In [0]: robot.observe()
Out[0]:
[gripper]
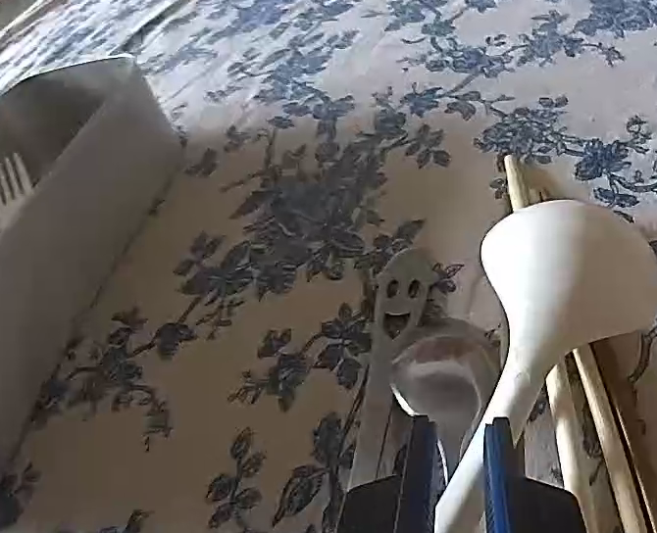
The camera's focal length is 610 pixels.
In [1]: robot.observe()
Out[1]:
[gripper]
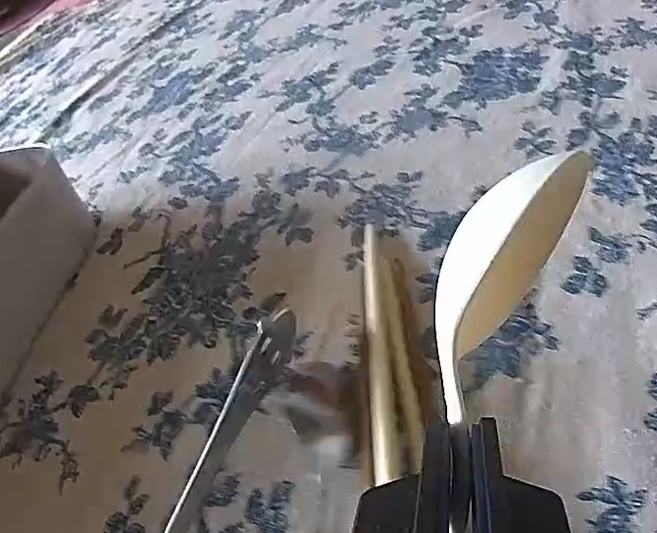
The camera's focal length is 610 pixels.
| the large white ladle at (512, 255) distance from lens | 13.0 centimetres |
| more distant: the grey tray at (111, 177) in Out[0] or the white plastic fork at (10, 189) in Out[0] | The white plastic fork |
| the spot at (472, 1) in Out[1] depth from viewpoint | 39.9 centimetres |
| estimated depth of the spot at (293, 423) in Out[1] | 20.0 centimetres |
